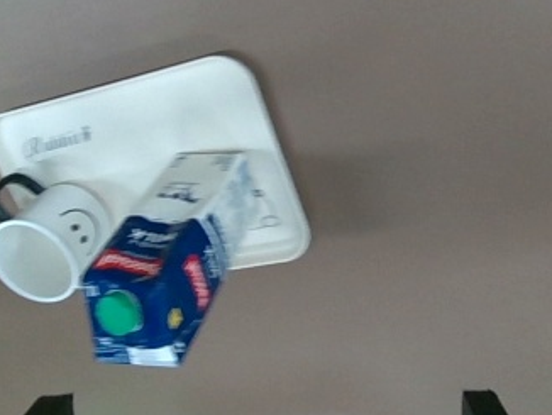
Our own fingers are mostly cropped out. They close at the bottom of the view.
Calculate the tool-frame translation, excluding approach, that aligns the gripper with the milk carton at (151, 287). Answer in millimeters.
left by 100 mm, down by 63 mm

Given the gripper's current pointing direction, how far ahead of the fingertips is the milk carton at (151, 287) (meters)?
0.297 m

